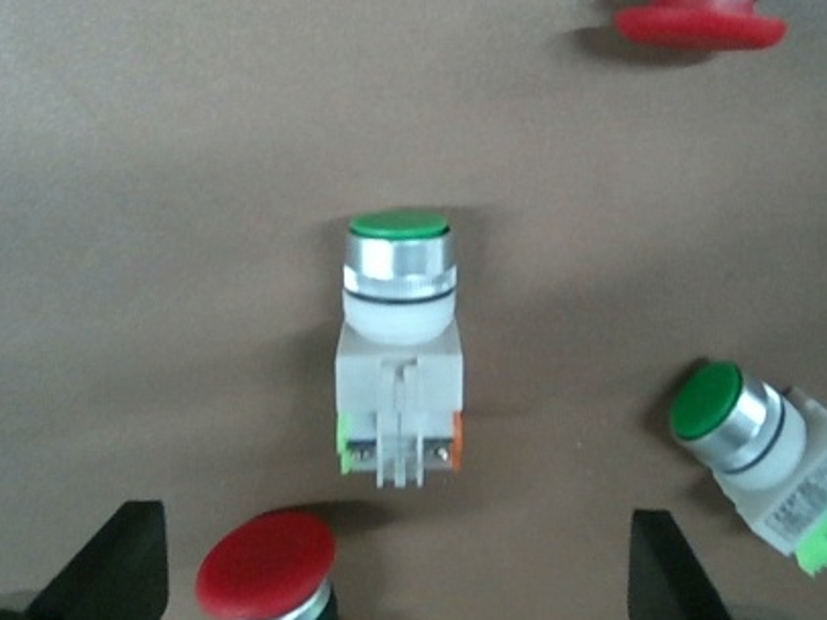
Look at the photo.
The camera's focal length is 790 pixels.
If the robot grabbed at the view's centre and missed the red button seen at (x=278, y=608), on which side of the red button seen at (x=278, y=608) did that attempt land, left or right?
right
Which side of centre, left or right, is the only one the red button seen at (x=278, y=608) is present in?
left
